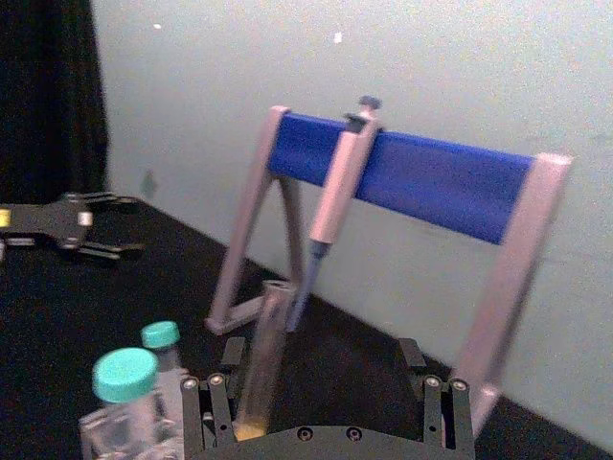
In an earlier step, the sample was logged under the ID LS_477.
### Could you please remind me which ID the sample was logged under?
LS_477

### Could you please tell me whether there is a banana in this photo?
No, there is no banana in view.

### Check whether the distance from the camera to the tube at pixel (263, 355) exceeds 0.4 m.
No.

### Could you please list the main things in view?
Pipette, stand, clear tube, capped bottles, robot grippers

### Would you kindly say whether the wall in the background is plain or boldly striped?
The wall is mostly plain, with no bold stripes.

